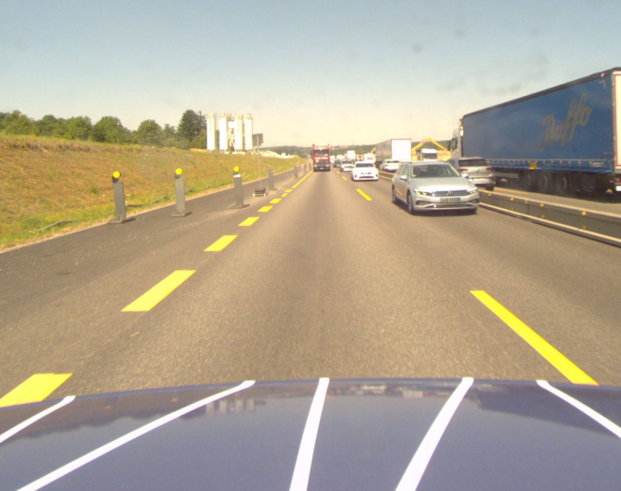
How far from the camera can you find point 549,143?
15.2 meters

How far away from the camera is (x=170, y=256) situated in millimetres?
8179

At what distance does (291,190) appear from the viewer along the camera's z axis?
23.7 meters

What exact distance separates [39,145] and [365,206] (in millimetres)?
16103

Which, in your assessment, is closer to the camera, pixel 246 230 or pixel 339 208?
pixel 246 230

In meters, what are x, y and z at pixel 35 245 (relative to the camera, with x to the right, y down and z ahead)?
(-6.59, -0.07, 10.59)

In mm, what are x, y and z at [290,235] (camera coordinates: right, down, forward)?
(-432, -267, 9844)

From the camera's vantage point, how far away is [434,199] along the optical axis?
485 inches

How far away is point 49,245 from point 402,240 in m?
8.07

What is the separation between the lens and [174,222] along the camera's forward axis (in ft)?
42.4

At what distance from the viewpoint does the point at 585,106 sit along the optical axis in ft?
41.7

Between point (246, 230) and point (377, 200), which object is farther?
point (377, 200)

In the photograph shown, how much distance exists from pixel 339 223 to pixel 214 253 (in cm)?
398

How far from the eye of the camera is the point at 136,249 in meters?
8.98

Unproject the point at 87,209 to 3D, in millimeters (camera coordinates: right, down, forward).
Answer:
(-8855, -1533, 17252)

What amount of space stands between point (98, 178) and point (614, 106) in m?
21.7

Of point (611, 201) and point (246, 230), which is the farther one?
point (611, 201)

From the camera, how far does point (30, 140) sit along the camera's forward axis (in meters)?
19.3

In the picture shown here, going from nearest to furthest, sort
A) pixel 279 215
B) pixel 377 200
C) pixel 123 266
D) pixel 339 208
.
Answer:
pixel 123 266 < pixel 279 215 < pixel 339 208 < pixel 377 200

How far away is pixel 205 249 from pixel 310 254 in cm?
229

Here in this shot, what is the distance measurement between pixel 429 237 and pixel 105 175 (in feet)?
62.5

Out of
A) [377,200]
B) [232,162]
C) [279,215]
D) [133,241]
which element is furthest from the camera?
[232,162]

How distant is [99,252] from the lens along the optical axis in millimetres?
8850
